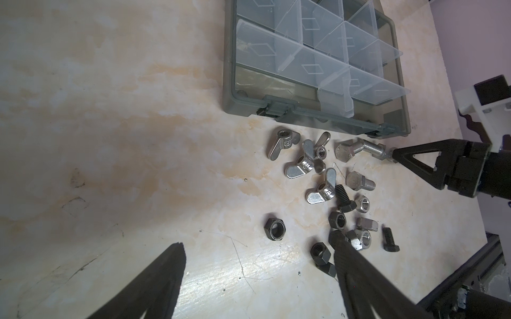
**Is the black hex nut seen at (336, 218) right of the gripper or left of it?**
right

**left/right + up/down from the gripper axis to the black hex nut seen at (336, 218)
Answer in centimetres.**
10.5 centimetres right, 8.8 centimetres down

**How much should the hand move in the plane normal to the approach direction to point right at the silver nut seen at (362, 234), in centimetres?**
15.0 centimetres right, 12.0 centimetres down

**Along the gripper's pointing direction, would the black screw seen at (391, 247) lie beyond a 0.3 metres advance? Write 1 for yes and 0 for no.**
0

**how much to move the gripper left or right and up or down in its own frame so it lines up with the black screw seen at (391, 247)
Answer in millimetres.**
208 millimetres right, 156 millimetres down

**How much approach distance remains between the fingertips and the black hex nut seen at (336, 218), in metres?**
approx. 0.110 metres

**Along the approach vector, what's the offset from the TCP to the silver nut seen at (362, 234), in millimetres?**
approx. 114 millimetres

